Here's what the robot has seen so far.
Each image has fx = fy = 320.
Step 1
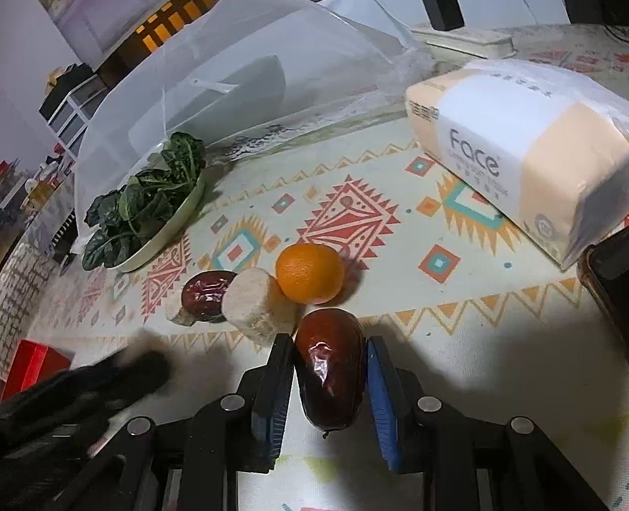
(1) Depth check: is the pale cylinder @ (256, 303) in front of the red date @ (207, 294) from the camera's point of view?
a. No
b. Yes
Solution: b
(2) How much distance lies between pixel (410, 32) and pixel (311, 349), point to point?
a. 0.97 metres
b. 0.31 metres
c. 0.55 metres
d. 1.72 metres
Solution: c
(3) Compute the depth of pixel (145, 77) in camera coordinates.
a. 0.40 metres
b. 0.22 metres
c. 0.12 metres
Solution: a
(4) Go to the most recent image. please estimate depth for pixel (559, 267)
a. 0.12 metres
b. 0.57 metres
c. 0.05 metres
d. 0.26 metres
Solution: a
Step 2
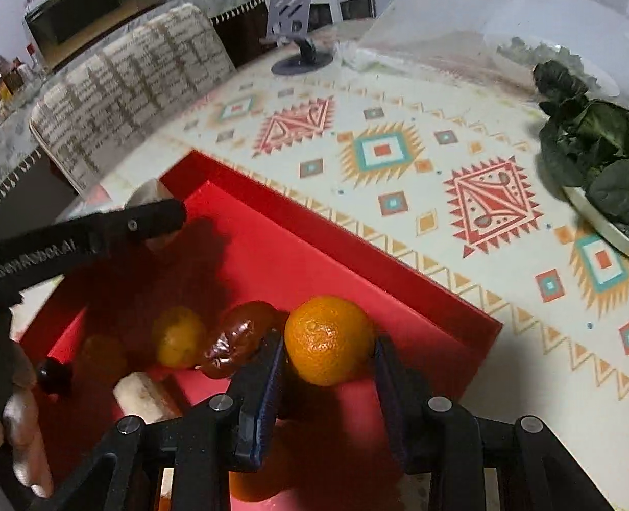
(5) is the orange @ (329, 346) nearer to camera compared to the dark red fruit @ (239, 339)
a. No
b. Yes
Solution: b
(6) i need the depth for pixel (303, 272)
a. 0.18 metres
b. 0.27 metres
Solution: a
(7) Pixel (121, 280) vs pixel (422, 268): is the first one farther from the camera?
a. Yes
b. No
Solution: a
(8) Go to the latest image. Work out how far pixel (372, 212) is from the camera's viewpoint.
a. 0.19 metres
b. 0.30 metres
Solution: a
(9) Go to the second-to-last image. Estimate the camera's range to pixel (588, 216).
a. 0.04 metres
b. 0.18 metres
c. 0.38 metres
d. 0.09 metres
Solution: d
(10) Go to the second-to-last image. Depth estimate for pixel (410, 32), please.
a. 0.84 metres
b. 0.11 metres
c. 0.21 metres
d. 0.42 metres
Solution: d
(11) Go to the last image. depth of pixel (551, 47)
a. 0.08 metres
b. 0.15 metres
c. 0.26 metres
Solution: c
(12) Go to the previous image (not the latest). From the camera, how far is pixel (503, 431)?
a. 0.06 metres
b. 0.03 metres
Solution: a
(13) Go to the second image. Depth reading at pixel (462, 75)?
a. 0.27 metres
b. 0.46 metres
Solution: a
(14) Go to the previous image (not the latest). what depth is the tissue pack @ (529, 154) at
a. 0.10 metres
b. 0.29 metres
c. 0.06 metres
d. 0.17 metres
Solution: a
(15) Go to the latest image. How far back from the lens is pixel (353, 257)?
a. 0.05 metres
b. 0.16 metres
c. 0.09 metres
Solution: b
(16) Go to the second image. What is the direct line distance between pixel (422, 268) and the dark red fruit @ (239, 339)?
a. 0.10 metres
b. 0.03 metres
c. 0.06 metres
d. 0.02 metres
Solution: a
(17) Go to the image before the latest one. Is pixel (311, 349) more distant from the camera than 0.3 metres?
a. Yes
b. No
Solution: b
